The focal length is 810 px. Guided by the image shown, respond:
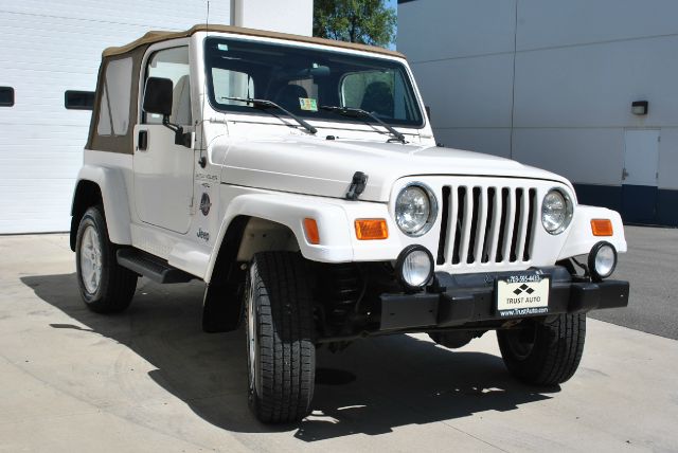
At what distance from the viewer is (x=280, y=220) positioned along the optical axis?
3.79 meters

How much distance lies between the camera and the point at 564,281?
13.6ft

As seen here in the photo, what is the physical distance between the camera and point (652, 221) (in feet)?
53.4

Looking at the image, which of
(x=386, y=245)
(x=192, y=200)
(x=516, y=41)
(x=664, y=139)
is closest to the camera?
(x=386, y=245)

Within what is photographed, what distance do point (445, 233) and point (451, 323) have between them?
0.44m

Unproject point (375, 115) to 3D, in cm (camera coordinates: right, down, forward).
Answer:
(24, -73, 536)

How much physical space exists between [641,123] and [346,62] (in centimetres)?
1268

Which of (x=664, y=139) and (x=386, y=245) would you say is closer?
(x=386, y=245)

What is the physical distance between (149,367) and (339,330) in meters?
1.64

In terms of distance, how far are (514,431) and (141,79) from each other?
362cm

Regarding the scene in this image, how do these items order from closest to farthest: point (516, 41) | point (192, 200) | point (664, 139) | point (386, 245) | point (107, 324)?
point (386, 245), point (192, 200), point (107, 324), point (664, 139), point (516, 41)

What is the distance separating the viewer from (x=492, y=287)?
3.87 meters

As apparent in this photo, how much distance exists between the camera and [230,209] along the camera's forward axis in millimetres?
4219

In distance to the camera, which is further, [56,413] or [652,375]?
[652,375]

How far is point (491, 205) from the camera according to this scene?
4.04m

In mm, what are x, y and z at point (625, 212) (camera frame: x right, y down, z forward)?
(5943, -297, 16734)

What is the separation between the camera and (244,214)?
4090 millimetres

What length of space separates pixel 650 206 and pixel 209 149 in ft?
44.5

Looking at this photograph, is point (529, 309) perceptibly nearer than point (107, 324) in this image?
Yes

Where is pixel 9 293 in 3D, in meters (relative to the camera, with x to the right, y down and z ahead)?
(-2.97, 0.61, 7.26)

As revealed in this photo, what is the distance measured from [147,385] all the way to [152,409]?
16.8 inches

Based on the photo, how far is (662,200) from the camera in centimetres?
1617

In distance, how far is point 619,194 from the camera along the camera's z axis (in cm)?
1695
